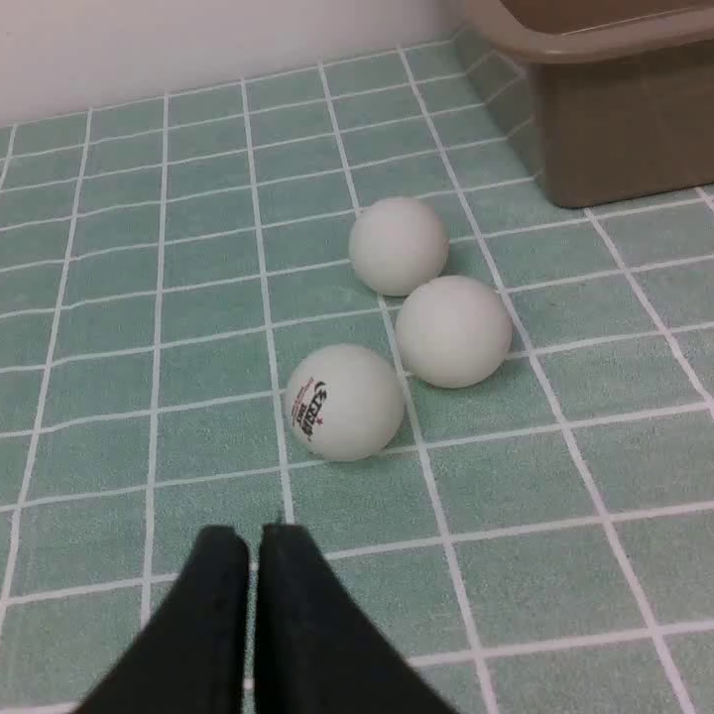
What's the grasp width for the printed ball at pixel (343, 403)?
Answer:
4.0 cm.
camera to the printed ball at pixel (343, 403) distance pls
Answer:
29.5 cm.
